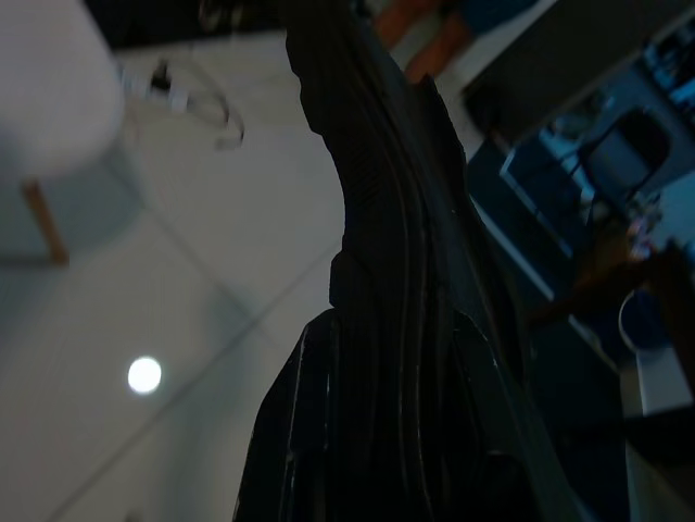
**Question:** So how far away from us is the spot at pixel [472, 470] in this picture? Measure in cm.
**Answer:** Maybe 6.5 centimetres.

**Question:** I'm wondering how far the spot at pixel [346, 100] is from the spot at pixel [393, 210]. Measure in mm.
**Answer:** 44 millimetres

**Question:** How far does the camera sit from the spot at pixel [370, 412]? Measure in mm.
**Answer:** It's 72 millimetres away.

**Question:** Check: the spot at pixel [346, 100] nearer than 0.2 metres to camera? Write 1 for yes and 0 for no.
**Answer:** 1

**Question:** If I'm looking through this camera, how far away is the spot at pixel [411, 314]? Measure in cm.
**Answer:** About 8.1 centimetres from the camera.

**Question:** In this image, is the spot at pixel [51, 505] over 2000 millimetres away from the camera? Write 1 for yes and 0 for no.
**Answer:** 0

